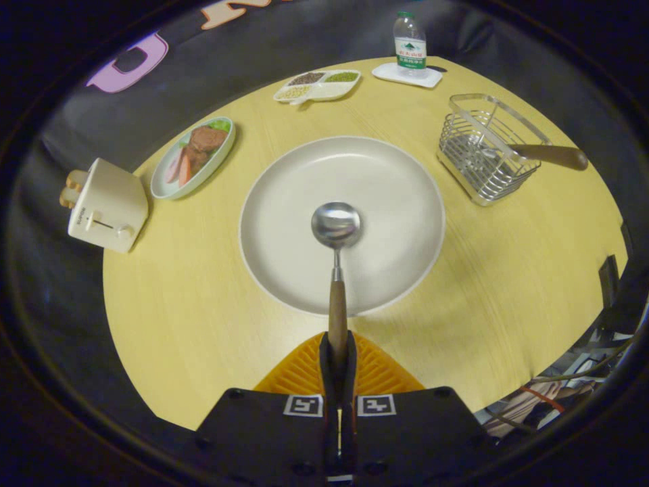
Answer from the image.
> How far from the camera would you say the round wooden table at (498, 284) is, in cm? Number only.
16.0
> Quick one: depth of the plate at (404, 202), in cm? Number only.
20.3
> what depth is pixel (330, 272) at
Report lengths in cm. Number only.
19.8
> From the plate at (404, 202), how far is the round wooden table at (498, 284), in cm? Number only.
13.3
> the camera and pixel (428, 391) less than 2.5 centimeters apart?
no
